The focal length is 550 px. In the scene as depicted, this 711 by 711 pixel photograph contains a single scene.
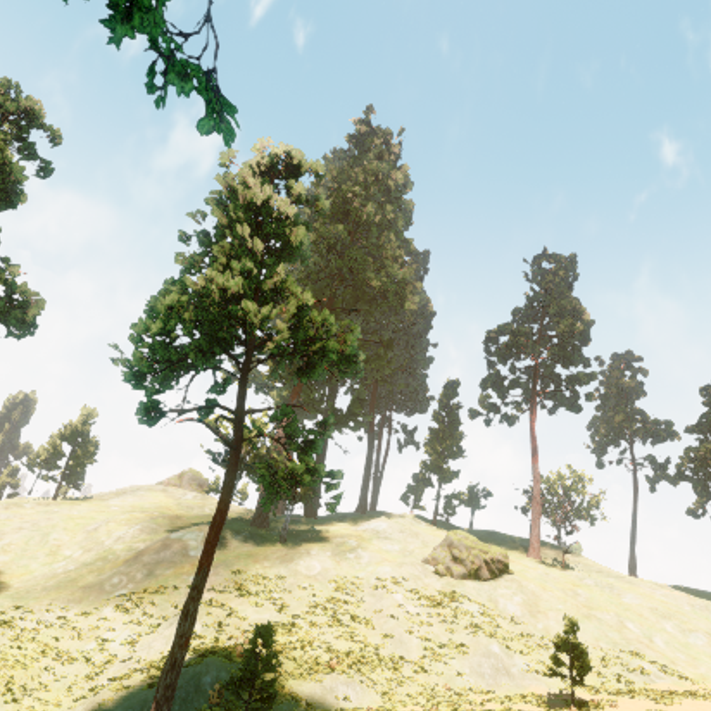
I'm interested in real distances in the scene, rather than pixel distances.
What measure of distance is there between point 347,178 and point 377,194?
390cm

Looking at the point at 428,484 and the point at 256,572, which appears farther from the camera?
the point at 428,484

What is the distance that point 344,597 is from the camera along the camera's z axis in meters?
34.6

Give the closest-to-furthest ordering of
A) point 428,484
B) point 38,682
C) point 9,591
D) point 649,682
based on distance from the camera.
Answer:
point 38,682
point 649,682
point 9,591
point 428,484

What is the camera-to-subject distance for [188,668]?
2375 cm

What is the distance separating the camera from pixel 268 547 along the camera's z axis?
42.7m

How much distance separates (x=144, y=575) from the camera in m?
37.3

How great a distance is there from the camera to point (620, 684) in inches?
1141

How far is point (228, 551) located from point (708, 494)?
47237mm

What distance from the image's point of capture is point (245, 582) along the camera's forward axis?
3552 centimetres

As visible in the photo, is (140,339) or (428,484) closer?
(140,339)

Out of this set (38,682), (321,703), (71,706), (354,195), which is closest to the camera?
(321,703)

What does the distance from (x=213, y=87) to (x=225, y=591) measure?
114 feet

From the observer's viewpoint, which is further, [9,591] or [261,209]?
[9,591]

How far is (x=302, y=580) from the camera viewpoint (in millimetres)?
36506

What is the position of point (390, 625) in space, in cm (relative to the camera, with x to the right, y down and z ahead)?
(208, 1509, 3149)

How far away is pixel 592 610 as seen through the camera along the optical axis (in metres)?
37.6

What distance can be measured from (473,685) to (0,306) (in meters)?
34.8

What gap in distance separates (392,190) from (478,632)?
147ft

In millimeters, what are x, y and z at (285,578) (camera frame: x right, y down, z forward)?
(-4455, 14517, 36837)

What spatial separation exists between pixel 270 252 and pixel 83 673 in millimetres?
22265

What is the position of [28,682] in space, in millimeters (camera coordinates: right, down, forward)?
(-14935, 14960, 26602)

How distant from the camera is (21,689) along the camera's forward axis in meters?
25.9
